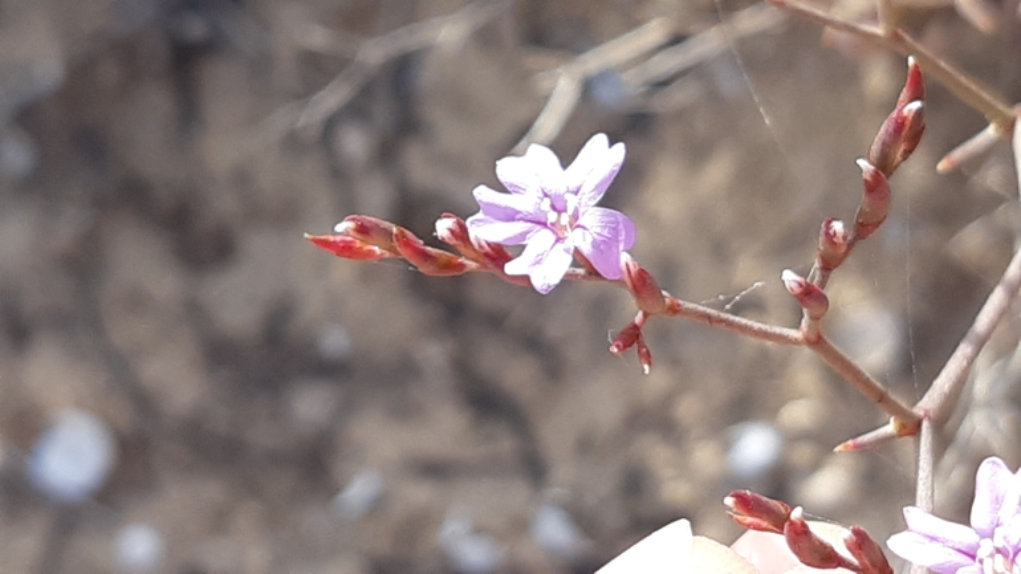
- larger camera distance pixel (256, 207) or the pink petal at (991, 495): pixel (256, 207)
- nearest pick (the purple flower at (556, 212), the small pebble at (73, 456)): the purple flower
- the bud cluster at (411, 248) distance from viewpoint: 0.105 m
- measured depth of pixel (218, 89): 0.200 m
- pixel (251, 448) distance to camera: 0.200 m
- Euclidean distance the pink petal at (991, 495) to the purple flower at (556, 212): 0.037 m
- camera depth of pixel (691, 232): 0.189 m
